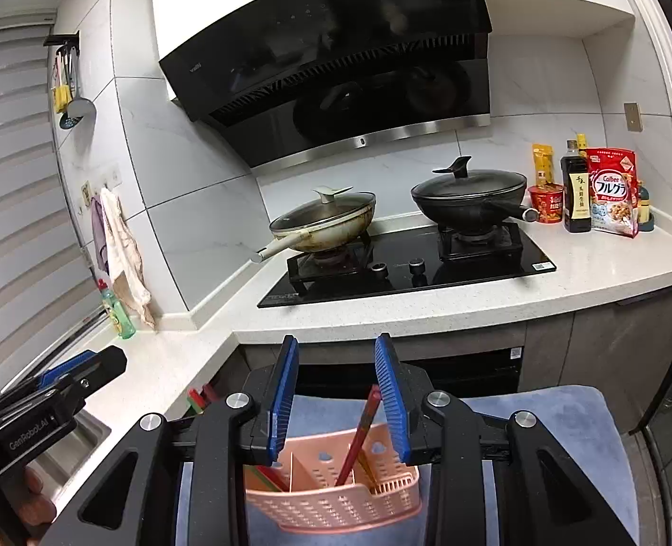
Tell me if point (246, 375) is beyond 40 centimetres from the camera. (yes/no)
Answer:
Yes.
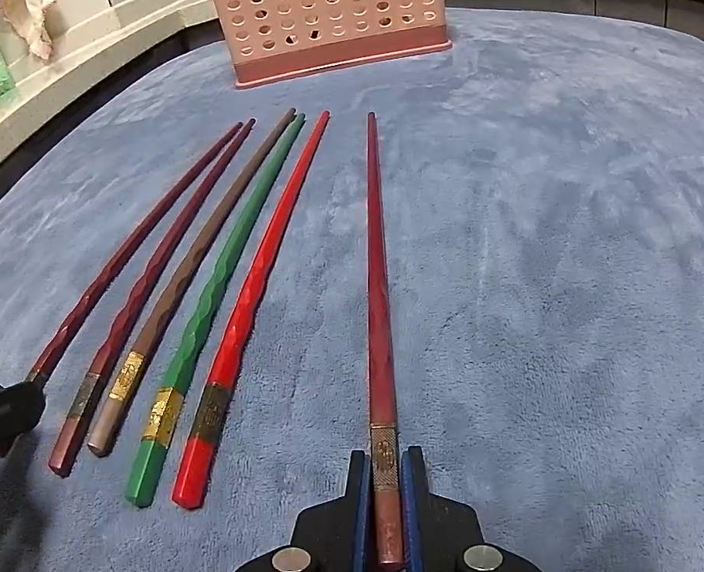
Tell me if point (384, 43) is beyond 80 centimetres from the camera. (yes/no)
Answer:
No.
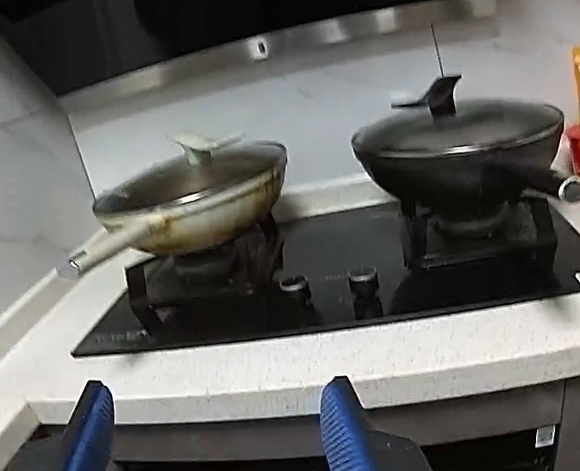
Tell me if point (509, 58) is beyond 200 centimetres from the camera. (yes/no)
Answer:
No.
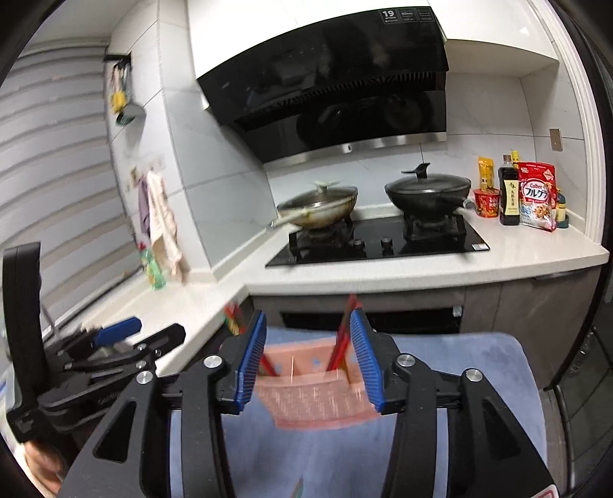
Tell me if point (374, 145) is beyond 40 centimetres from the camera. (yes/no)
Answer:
Yes.
